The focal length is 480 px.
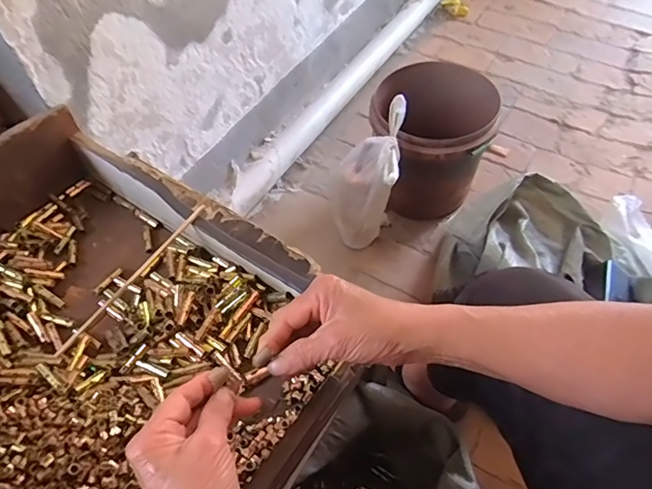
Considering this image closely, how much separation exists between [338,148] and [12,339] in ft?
3.025

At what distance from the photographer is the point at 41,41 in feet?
2.081

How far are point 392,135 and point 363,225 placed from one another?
0.623 feet

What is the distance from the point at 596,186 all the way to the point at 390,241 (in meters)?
0.537

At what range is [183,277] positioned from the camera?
0.540 m

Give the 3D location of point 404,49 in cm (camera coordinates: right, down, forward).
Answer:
(24.4, -60.1, 147.2)

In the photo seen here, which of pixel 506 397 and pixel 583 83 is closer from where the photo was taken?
pixel 506 397

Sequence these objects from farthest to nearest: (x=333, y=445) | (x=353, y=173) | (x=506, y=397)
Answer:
1. (x=353, y=173)
2. (x=333, y=445)
3. (x=506, y=397)

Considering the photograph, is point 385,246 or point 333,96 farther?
point 333,96

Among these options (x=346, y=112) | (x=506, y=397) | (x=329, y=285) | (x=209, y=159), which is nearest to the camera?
(x=329, y=285)

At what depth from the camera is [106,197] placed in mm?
638

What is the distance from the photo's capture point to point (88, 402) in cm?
45.5

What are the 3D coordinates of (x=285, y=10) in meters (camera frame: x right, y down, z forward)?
(-0.088, -0.508, 1.034)

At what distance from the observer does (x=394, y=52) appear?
1467mm

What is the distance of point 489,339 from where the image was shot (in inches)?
14.34

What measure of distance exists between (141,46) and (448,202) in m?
0.673

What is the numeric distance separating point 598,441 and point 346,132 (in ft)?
3.372

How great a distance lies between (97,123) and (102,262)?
0.291 meters

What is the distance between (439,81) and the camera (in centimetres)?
96.9

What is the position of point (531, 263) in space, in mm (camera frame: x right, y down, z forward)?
(320, 30, 742)

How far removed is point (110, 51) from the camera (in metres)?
0.722

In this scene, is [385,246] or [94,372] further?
[385,246]

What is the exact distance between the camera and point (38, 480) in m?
0.393
